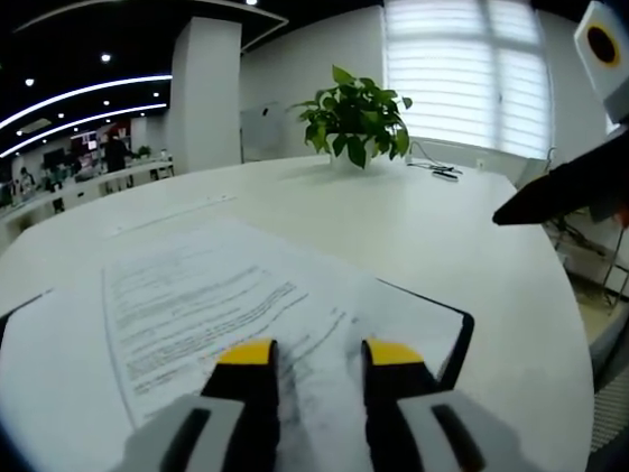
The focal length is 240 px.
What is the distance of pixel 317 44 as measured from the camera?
2.292 meters

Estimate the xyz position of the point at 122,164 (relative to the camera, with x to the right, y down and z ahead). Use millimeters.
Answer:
(-3358, -1245, 2958)

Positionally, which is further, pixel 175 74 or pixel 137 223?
pixel 175 74

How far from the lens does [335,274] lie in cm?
18.5

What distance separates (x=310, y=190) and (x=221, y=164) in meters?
2.516

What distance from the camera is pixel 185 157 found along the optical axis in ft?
7.405

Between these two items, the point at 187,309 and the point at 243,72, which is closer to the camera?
the point at 187,309

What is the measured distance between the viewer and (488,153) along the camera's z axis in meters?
1.581

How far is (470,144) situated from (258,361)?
2.321 metres

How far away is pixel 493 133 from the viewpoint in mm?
1495

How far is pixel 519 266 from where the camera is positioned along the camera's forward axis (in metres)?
0.195

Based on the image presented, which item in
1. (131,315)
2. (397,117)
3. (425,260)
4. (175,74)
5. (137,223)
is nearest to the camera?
(131,315)

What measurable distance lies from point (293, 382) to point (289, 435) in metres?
0.029

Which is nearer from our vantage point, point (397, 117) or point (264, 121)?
point (397, 117)

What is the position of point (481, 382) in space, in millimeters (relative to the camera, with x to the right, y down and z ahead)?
(95, 84, 89)

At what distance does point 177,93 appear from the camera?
6.842ft

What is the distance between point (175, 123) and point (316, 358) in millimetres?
3094

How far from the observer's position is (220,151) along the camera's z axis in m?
2.553

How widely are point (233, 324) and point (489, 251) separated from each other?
28.6 centimetres

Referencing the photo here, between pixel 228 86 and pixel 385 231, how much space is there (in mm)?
2931

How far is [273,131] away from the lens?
2981mm

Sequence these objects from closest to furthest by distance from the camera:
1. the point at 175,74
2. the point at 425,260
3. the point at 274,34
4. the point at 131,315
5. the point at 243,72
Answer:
the point at 131,315 → the point at 425,260 → the point at 175,74 → the point at 274,34 → the point at 243,72

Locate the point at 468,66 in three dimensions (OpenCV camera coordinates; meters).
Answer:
(1.406, -1.560, 1.389)
